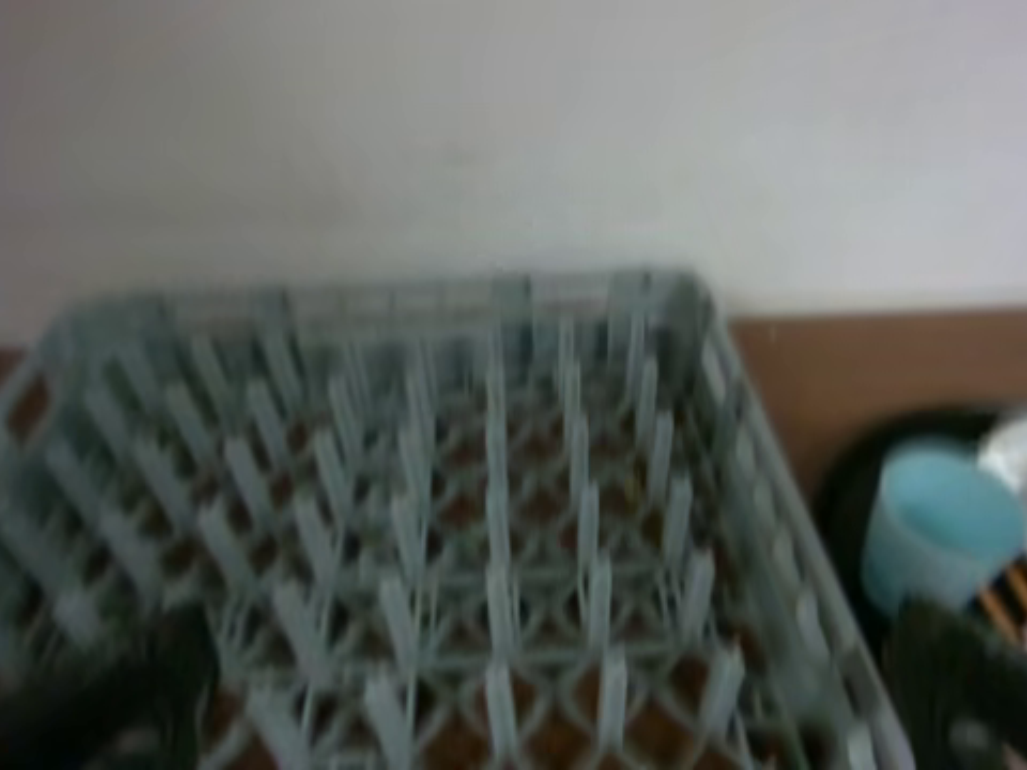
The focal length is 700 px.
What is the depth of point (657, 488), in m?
0.472
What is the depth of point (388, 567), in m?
0.439
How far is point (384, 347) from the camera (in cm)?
57.0
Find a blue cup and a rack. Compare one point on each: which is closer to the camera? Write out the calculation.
Blue cup: pixel (940, 525), depth ≈ 42.5 cm
Rack: pixel (426, 493), depth ≈ 48.4 cm
Comparison: 42.5 < 48.4
Closer: blue cup
